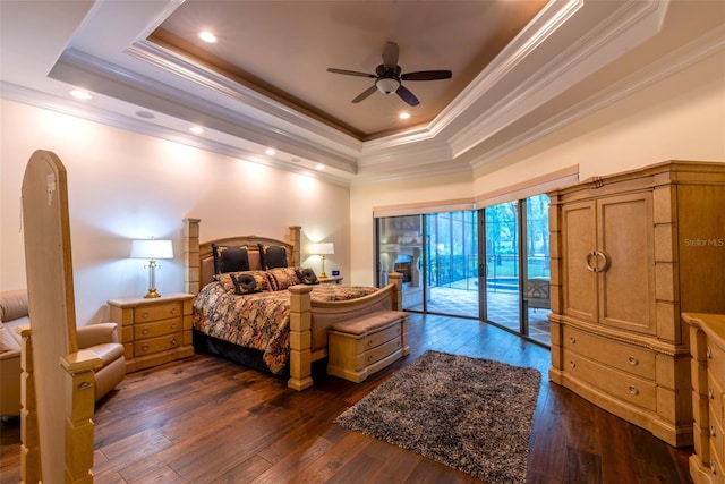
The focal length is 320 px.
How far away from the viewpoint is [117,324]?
3.21 m

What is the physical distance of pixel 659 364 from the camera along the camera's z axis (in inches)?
84.8

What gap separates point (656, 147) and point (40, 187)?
3.96 metres

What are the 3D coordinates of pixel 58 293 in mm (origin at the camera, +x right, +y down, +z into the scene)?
(-919, 154, 962)

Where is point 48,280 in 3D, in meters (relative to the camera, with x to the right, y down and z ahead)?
(-1.02, 0.13, 1.04)

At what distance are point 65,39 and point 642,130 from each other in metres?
4.67

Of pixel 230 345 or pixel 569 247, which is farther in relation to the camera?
pixel 230 345

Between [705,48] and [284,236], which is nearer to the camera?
[705,48]

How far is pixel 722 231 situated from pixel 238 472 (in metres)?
3.40

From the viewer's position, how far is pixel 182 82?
10.9 ft

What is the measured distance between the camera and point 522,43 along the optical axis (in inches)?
112

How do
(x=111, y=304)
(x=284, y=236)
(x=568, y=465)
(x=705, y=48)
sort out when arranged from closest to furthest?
(x=568, y=465)
(x=705, y=48)
(x=111, y=304)
(x=284, y=236)

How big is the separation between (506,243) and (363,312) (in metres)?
2.62

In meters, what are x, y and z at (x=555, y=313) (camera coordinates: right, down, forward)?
(1.82, 0.67, 3.00)

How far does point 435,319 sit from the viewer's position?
18.3 ft

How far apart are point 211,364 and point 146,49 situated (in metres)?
3.16

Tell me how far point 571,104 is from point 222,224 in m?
4.56

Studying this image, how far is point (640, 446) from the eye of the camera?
6.73 ft

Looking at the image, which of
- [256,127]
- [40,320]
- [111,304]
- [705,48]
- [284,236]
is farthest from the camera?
[284,236]

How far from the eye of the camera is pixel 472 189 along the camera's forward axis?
216 inches

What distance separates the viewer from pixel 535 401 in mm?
2600

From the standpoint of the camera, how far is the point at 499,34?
9.59 feet
